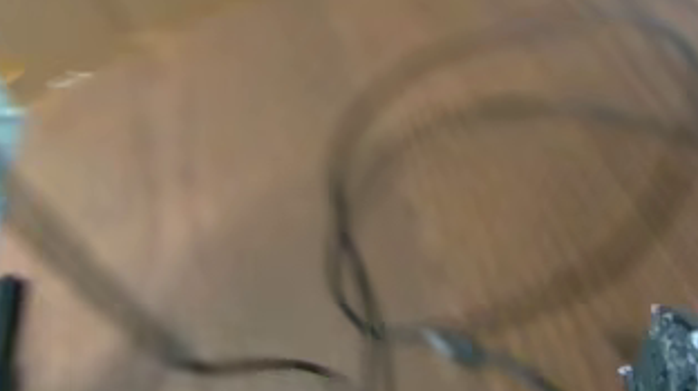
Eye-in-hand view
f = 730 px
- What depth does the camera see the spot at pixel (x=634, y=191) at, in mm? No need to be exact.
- 531 millimeters
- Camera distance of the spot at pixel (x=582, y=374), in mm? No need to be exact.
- 464 millimeters
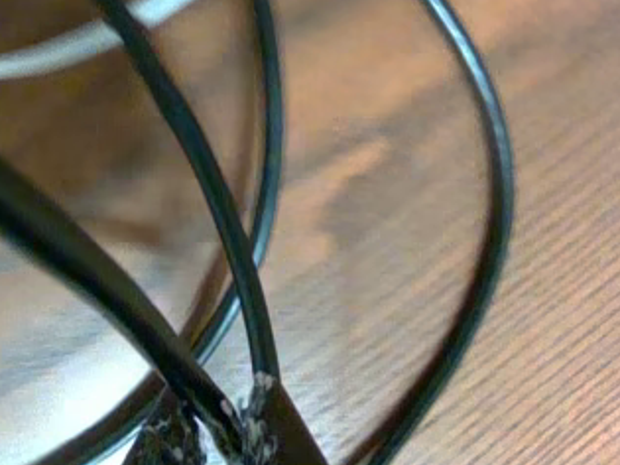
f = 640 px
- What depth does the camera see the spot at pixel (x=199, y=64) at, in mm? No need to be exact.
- 122 millimeters
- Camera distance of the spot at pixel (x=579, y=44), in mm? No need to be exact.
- 158 millimeters
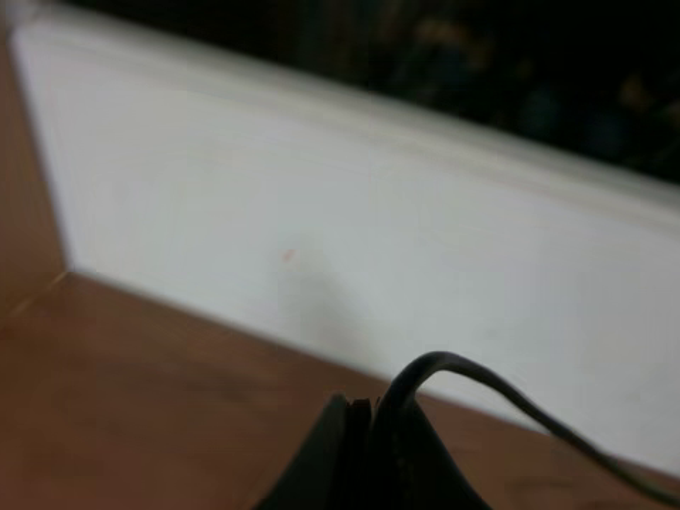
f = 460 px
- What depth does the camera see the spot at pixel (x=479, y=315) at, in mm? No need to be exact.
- 562 millimeters
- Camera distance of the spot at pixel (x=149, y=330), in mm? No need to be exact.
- 684 millimeters
